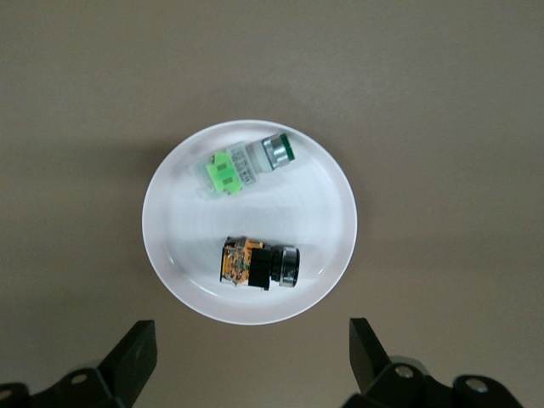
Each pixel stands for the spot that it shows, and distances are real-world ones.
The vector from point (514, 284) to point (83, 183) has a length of 41.9 cm.
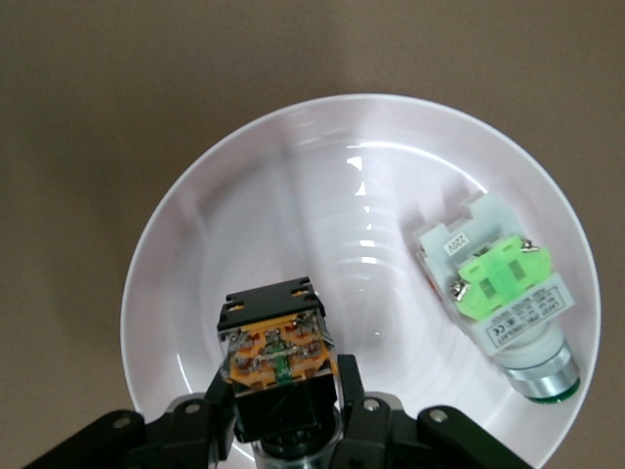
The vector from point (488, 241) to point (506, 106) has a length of 5.7 cm.
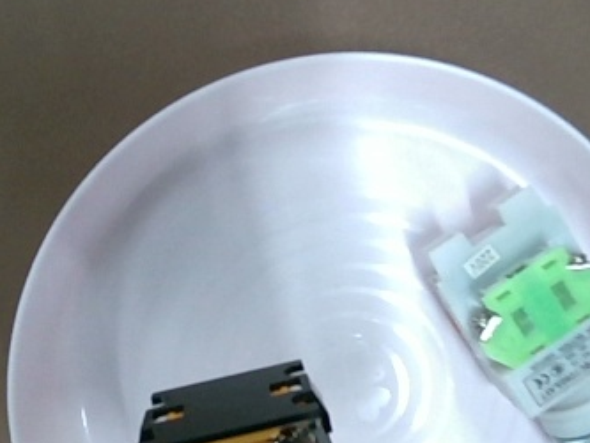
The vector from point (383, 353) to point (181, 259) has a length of 6.3 cm.
